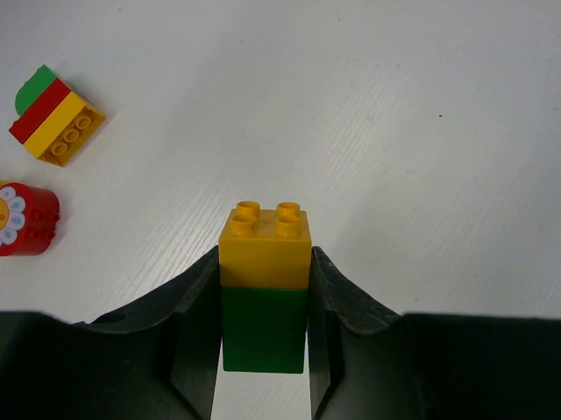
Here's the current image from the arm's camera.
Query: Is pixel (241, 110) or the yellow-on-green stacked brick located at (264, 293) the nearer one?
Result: The yellow-on-green stacked brick located at (264, 293) is nearer.
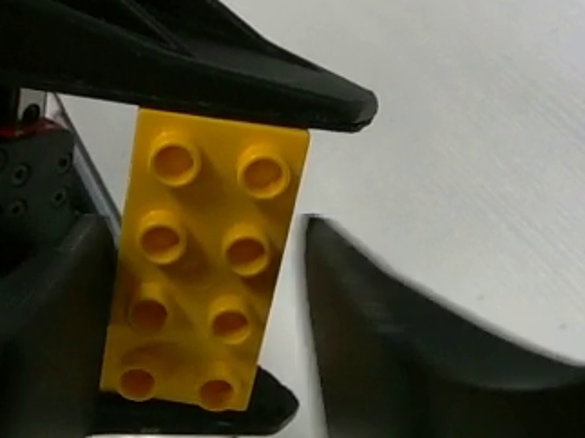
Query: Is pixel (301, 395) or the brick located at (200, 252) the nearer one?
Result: The brick located at (200, 252) is nearer.
